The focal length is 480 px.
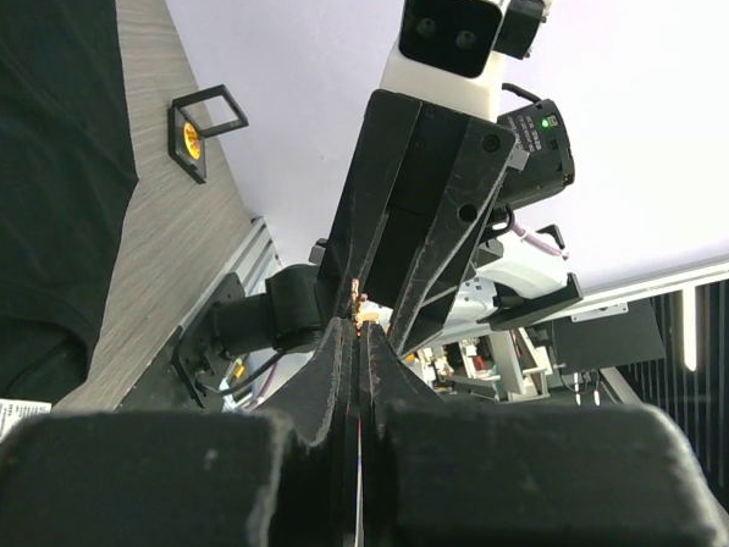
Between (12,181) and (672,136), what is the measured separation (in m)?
0.820

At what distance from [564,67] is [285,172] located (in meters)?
0.441

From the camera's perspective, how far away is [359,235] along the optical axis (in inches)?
7.72

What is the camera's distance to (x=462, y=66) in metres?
0.217

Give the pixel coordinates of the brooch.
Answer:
[363, 318]

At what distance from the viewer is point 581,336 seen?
99.1 centimetres

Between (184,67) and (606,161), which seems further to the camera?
(606,161)

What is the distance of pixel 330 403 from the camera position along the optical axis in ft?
0.271

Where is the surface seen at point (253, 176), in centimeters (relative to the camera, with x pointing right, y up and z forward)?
(-17.6, 15.4, 75.9)

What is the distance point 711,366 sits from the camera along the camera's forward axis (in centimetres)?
328.4

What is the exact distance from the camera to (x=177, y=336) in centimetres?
47.0

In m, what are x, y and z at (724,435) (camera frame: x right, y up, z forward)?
(2.466, -1.108, 3.236)

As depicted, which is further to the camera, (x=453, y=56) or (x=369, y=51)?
(x=369, y=51)

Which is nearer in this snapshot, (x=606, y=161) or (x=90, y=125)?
(x=90, y=125)

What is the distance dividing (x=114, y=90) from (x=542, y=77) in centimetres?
55.7

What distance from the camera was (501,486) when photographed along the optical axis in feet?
0.101

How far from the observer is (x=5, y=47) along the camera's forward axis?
331mm

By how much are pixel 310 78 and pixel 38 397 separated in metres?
0.559
